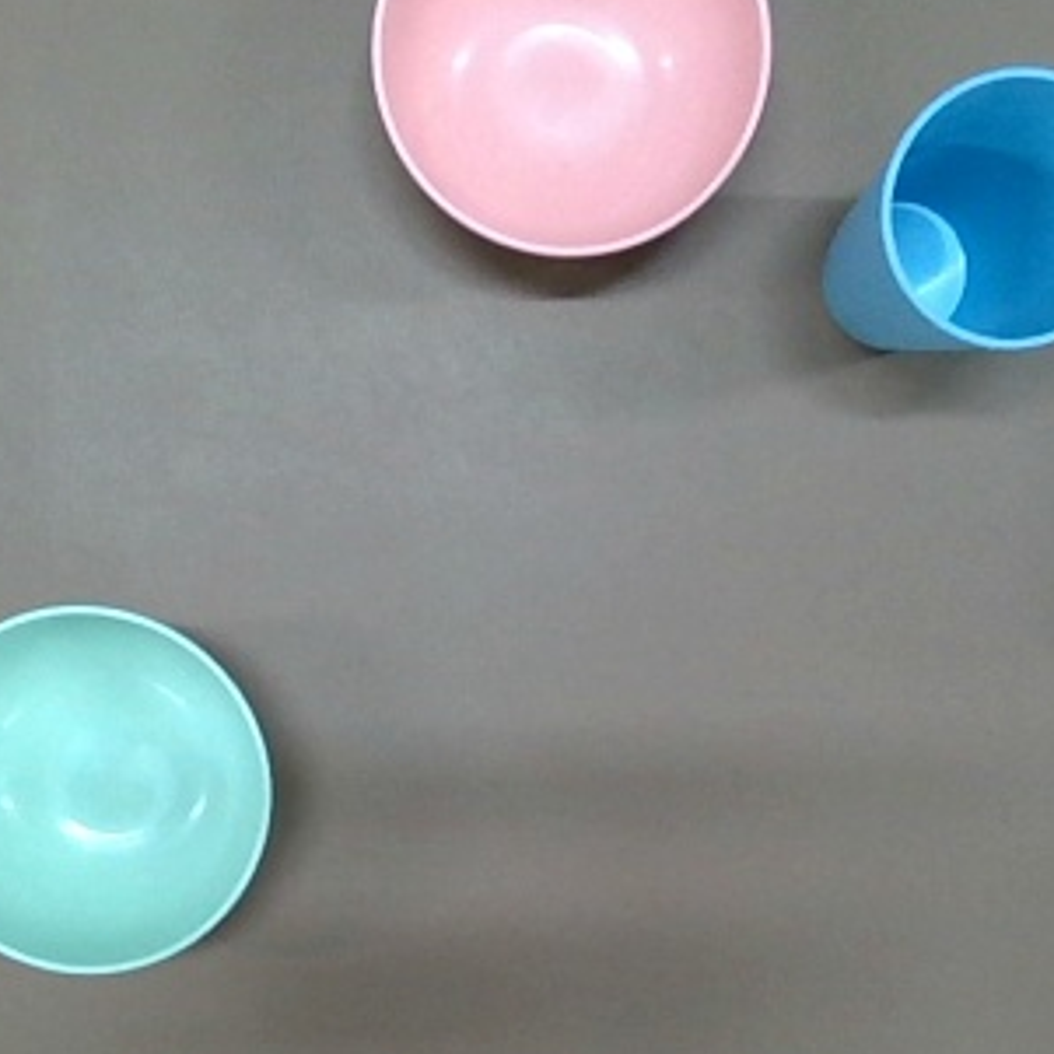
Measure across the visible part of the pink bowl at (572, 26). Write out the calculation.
Actual size ~ 13.4 cm
Edge pixels: (372, 61), (768, 61)
Size in pixels = 768 - 372 = 396 px
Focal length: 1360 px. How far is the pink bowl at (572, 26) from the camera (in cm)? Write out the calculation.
Distance from the camera = focal length * actual size / size in pixels = 1360 * 13.4 / 396 = 46.0 cm
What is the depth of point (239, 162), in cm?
50.8
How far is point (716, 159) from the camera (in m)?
0.463
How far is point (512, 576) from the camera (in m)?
0.526
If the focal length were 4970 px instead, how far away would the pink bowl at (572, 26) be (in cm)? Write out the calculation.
Distance from the camera = focal length * actual size / size in pixels = 4970 * 13.4 / 396 = 168.2 cm
